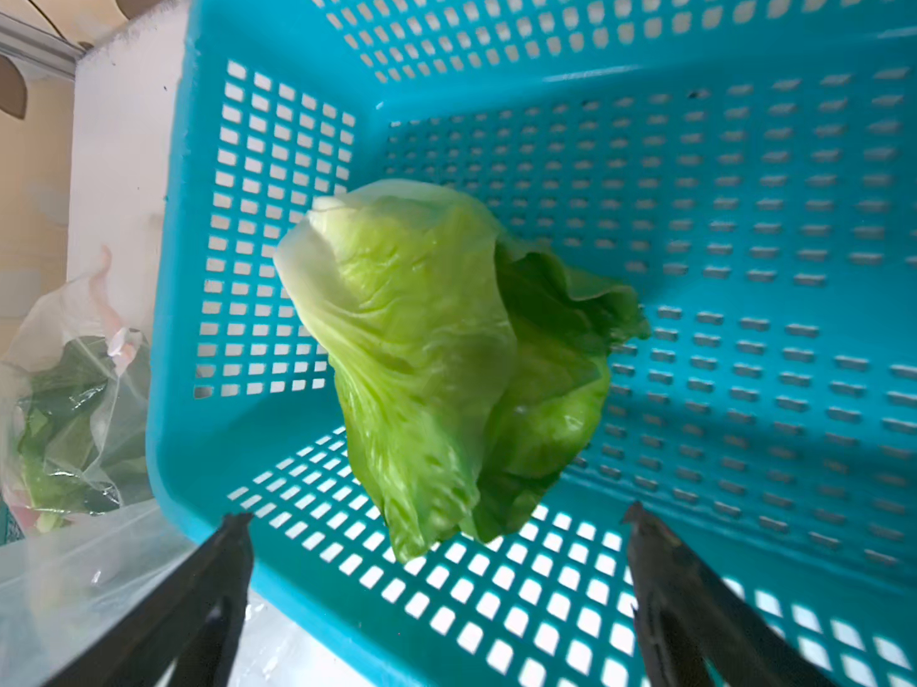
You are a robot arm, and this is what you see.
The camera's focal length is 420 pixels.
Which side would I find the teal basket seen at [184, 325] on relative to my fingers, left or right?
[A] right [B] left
B
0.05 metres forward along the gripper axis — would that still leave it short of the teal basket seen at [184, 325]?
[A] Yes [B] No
A
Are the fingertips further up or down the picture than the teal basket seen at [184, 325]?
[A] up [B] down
B
